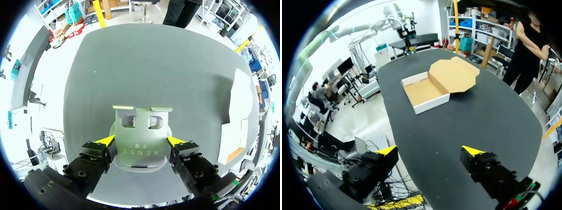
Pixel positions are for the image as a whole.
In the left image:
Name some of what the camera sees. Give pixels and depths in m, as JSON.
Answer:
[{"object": "metal phone stand", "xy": [140, 131], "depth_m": 0.096}]

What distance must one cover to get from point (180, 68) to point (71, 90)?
33.8 centimetres

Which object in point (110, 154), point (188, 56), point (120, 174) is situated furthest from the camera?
point (188, 56)

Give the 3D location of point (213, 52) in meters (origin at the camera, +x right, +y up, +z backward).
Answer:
(0.326, 0.228, -0.275)

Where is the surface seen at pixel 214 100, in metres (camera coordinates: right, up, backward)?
(0.241, 0.007, -0.231)

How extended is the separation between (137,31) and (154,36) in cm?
7.0

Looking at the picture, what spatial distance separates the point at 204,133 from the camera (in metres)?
0.212

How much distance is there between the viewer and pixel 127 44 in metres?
0.258

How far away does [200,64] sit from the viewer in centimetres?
25.4

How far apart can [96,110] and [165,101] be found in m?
0.177

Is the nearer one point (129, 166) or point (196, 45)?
point (129, 166)

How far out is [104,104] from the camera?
220 millimetres

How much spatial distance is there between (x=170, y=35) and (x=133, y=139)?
1.220ft

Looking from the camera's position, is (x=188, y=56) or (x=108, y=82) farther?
(x=188, y=56)

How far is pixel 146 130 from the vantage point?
96mm

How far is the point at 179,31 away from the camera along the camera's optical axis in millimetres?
286

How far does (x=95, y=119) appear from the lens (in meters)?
0.212

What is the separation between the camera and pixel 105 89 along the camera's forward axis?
0.747ft
